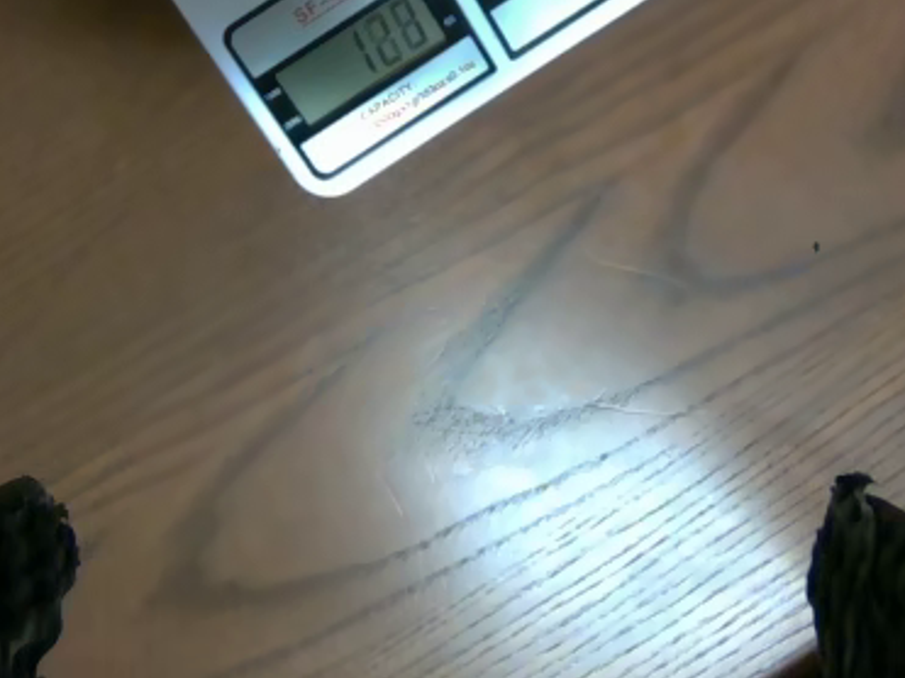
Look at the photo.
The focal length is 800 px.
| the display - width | 19 mm |
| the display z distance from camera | 249 mm |
